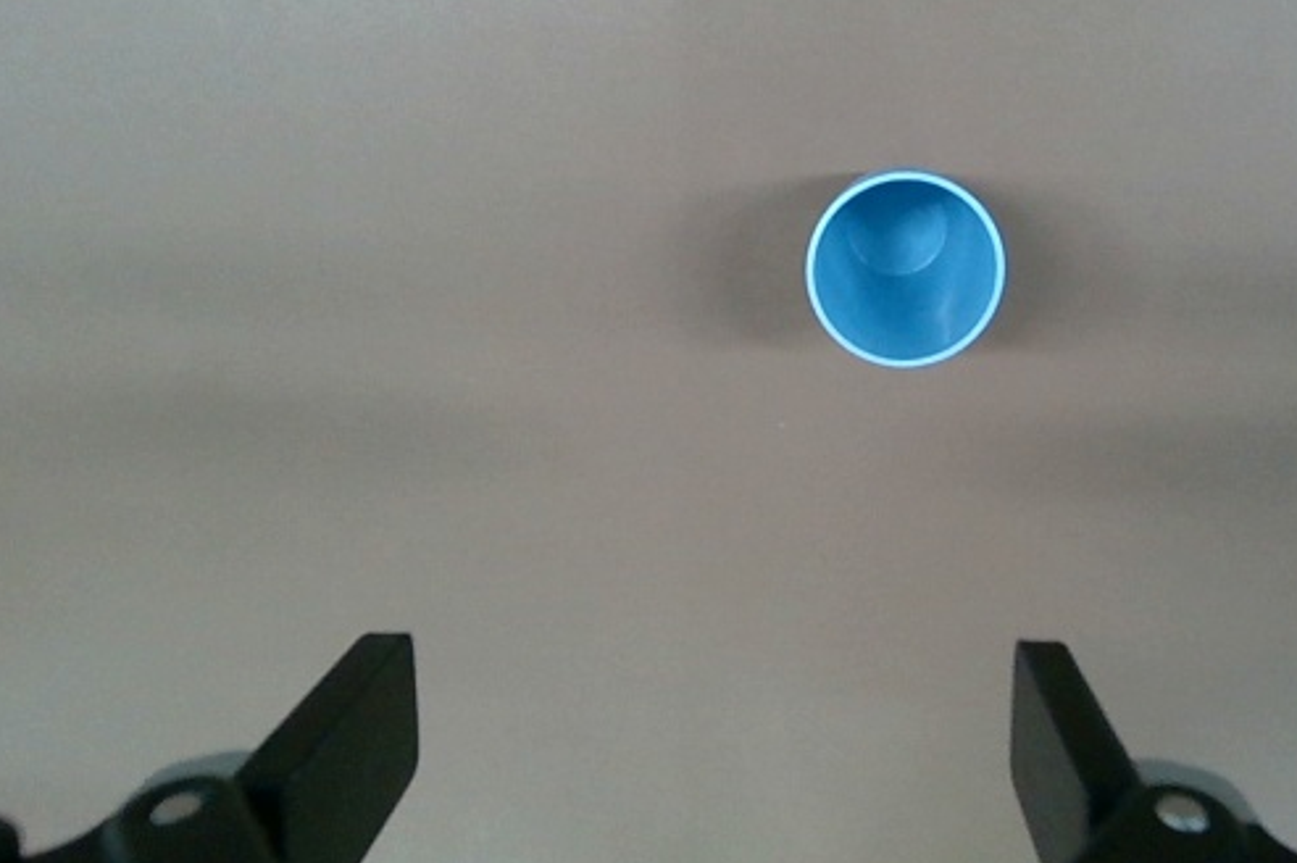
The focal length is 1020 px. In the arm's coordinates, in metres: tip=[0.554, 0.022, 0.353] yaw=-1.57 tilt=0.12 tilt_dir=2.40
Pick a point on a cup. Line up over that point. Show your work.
Cup: at (903, 248)
Spot straight below the gripper: (819, 266)
Gap right in the picture ≈ 0.042 m
Gap up in the picture ≈ 0.009 m
Picture right, in the arm's axes = (cos(yaw), sin(yaw)) = (cos(-1.57), sin(-1.57)) = (0.001, -1.000)
Picture up, in the arm's axes = (-sin(yaw), cos(yaw)) = (1.000, 0.001)
Move = gap right · picture right + gap up · picture up = 0.042 · (0.001, -1.000) + 0.009 · (1.000, 0.001) = (0.009, -0.042) m
Goal = tip + move = (0.554, 0.022) + (0.009, -0.042) = (0.563, -0.020) m
Length of the move = √(0.009² + (-0.042)²) = 0.043 m
Lined up before moving (within 0.02 m)? 0.043 ≥ 0.02, so no
